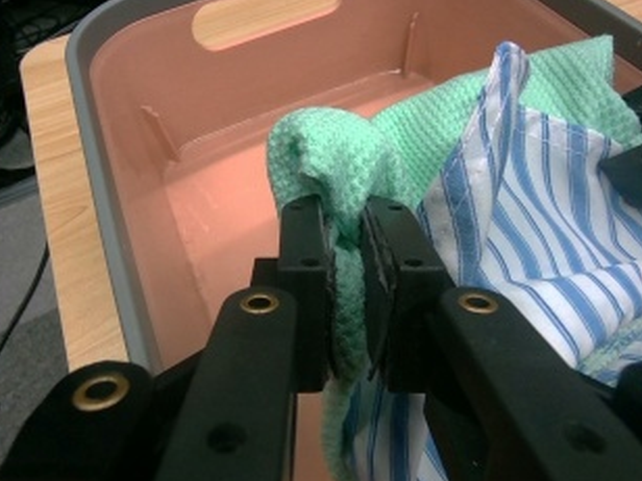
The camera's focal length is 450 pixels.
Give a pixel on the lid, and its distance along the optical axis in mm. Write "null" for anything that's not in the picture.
null

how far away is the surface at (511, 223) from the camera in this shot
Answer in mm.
110

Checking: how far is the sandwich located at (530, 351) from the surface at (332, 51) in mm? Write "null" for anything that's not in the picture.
null

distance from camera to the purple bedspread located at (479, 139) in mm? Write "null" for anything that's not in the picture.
null

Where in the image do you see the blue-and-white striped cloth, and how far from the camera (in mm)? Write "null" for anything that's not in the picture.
(559, 242), 119 mm

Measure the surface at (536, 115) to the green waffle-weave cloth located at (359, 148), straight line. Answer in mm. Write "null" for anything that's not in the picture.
47

